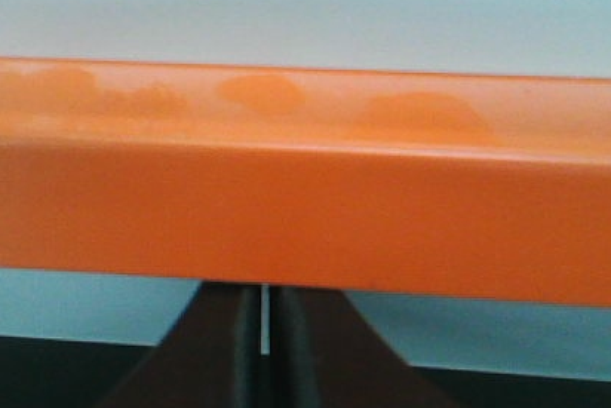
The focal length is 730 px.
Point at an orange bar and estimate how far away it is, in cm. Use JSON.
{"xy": [562, 190], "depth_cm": 8.6}
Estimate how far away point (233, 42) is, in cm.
10.6
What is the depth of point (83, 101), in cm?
9.9
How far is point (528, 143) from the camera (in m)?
0.09
